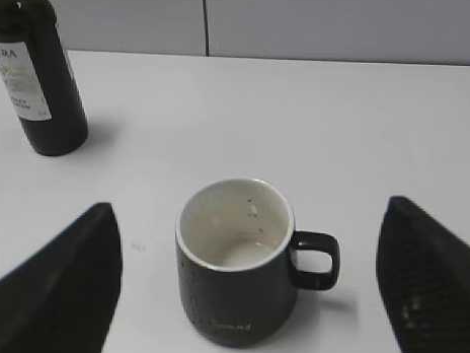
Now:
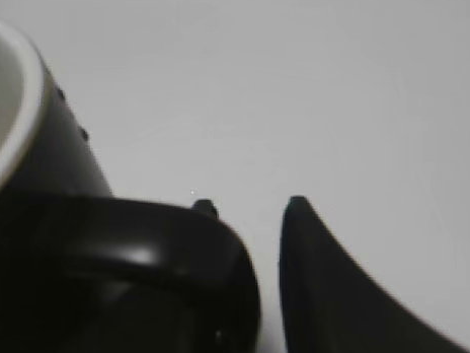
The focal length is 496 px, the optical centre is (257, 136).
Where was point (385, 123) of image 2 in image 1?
[343, 181]
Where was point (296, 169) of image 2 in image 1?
[314, 205]
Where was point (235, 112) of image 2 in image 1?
[282, 184]
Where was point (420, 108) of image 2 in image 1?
[355, 173]
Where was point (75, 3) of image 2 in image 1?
[183, 136]
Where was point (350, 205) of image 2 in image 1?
[337, 216]
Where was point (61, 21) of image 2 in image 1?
[183, 148]
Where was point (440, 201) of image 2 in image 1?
[368, 210]
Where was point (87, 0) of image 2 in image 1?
[188, 133]
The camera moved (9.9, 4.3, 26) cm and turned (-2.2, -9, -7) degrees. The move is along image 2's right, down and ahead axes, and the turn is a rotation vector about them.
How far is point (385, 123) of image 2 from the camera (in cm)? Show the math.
In image 1: (343, 181)
Lens distortion: small
With the camera's turn undone = (343, 181) rotated by (2.2, 9, 7) degrees = (420, 179)
Disparity in y = 179 - 123 = 56 px
Pixels from centre = 179 - 136 = 43 px
Depth = (focal length · move down - pixels from centre · move ahead) / disparity = (496 · 4.3 - 43 · 26) / 56 = (2132.8 - 1118) / 56 = 1014.8 / 56 = 18.1 cm
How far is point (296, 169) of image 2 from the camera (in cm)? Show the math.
In image 1: (314, 205)
Lens distortion: small
With the camera's turn undone = (314, 205) rotated by (2.2, 9, 7) degrees = (386, 199)
Disparity in x = 386 - 296 = 90 px
Pixels from centre = 386 - 257 = 129 px
Depth = (focal length · move right - pixels from centre · move ahead) / disparity = (496 · 9.9 - 129 · 26) / 90 = (4910.4 - 3354) / 90 = 1556.4 / 90 = 17.3 cm
